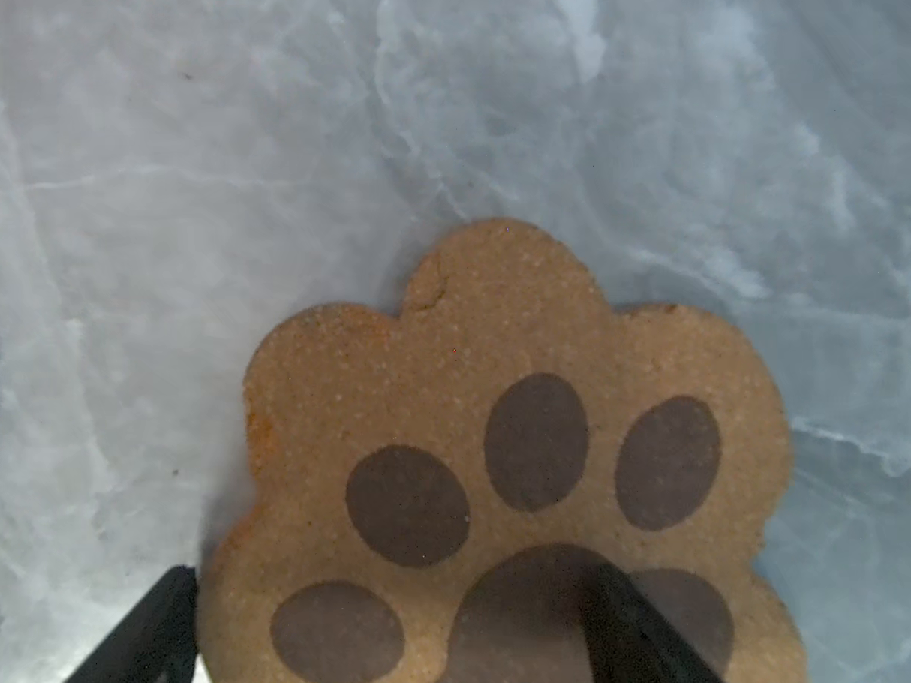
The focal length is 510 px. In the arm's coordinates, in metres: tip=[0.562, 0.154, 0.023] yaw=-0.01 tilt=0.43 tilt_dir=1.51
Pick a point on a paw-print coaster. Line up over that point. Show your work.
Paw-print coaster: pixel (476, 413)
Spot straight below the gripper: (394, 591)
Error right in the image ≈ 0.016 m
Error up in the image ≈ 0.031 m
Image right, in the arm's axes = (cos(yaw), sin(yaw)) = (cos(-0.01), sin(-0.01)) = (1.000, -0.010)
Image up, in the arm's axes = (-sin(yaw), cos(yaw)) = (0.010, 1.000)
Move = error right · image right + error up · image up = 0.016 · (1.000, -0.010) + 0.031 · (0.010, 1.000) = (0.016, 0.031) m
Target = tip + move = (0.562, 0.154) + (0.016, 0.031) = (0.578, 0.185) m
Length of the move = √(0.016² + 0.031²) = 0.035 m
Lined up already (within 0.02 m)? 0.035 ≥ 0.02, so no
